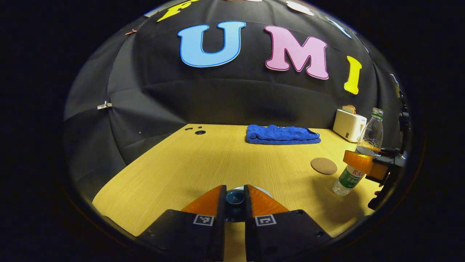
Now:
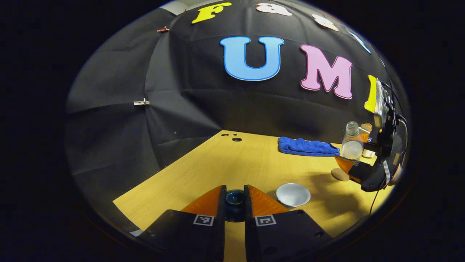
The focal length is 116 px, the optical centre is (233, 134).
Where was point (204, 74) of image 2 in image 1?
[162, 67]
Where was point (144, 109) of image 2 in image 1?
[107, 112]
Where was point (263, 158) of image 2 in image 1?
[225, 151]
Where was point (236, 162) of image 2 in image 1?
[193, 158]
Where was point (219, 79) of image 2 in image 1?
[178, 70]
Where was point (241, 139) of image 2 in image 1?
[205, 131]
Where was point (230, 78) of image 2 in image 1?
[187, 67]
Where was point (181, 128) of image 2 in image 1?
[145, 127]
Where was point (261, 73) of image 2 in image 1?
[219, 57]
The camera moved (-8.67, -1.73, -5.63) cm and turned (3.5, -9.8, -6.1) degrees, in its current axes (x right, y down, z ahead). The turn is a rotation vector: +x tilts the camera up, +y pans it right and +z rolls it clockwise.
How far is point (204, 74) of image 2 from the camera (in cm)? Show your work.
Same point in image 1: (162, 67)
Lens distortion: too large to triangulate
Depth by eye: about 57.5 cm
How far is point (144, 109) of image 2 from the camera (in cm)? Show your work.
Same point in image 1: (107, 112)
Lens distortion: too large to triangulate
Depth by eye: about 53.3 cm
